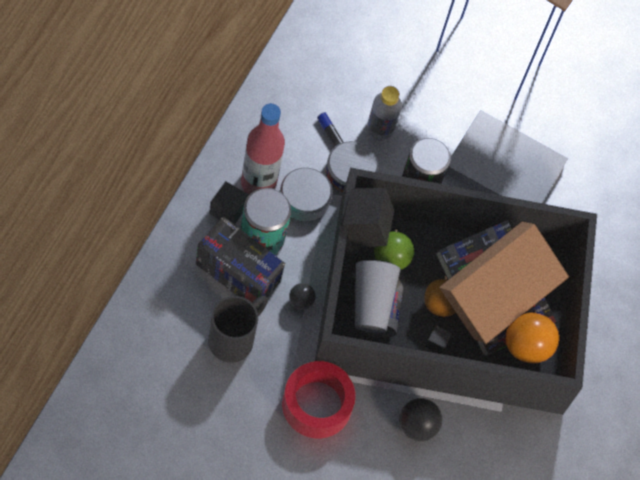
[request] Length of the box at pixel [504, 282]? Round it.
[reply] Around 0.2 meters, longest side.
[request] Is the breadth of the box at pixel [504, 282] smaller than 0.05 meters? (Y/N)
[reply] N
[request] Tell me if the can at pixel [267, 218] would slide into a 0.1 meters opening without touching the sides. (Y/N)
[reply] Y
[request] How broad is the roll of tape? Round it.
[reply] Looks like 0.1 meters.
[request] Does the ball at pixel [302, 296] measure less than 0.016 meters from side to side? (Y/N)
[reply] N
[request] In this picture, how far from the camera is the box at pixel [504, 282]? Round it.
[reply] About 2.6 meters.
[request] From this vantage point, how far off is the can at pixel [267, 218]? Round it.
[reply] 2.6 meters.
